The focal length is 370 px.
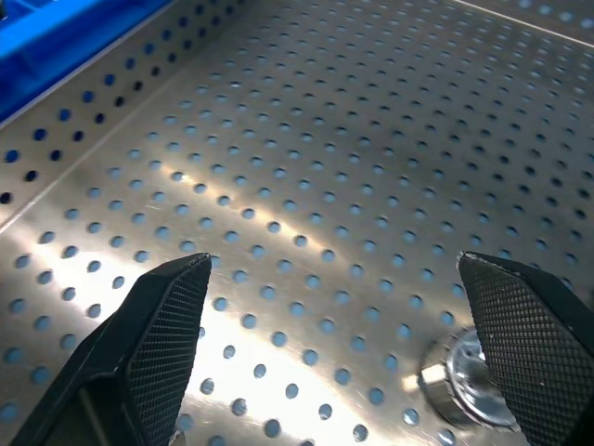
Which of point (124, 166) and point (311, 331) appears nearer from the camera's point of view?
point (311, 331)

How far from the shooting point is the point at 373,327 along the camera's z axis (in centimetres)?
17.3

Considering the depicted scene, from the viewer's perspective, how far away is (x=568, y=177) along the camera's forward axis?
0.22 meters

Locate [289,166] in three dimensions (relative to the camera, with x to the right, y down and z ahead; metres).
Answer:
(-0.001, -0.031, 0.217)

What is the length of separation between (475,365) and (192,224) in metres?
0.14

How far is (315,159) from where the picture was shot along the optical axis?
8.69 inches

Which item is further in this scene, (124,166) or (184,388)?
(124,166)

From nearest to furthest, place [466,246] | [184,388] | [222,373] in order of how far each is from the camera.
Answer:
[184,388] → [222,373] → [466,246]

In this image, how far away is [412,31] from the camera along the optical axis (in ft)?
0.96

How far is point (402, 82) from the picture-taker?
26.3cm

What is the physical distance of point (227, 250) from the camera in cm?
18.7

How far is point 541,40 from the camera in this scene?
11.56 inches

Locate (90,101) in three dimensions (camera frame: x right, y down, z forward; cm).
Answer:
(-10.9, -6.4, 19.9)

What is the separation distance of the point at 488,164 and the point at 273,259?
0.15 m

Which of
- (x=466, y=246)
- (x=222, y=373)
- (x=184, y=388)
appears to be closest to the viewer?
(x=184, y=388)

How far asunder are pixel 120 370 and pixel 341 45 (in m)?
0.28

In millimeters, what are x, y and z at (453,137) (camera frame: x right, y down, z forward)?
(105, -54, 239)

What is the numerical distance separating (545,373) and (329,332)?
10.9 cm

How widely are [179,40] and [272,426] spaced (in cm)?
22.9

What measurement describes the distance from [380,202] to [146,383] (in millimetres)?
168

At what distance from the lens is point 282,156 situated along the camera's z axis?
22.0 centimetres

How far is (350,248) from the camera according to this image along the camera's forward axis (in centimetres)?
19.3
